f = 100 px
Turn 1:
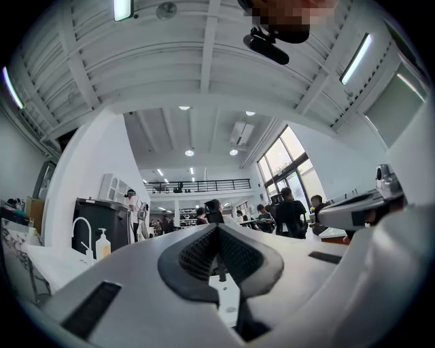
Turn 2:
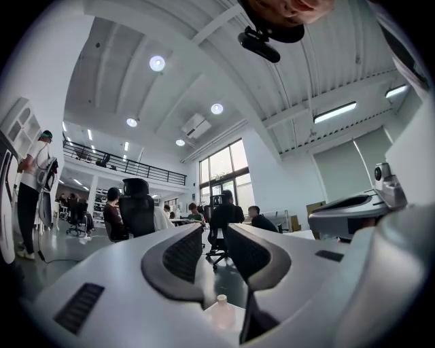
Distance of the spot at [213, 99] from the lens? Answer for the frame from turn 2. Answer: 4.4 m
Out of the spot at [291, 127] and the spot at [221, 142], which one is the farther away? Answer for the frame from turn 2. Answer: The spot at [221, 142]
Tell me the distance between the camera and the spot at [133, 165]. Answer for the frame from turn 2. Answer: 4.7 m
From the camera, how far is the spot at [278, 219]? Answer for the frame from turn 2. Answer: 2.7 m
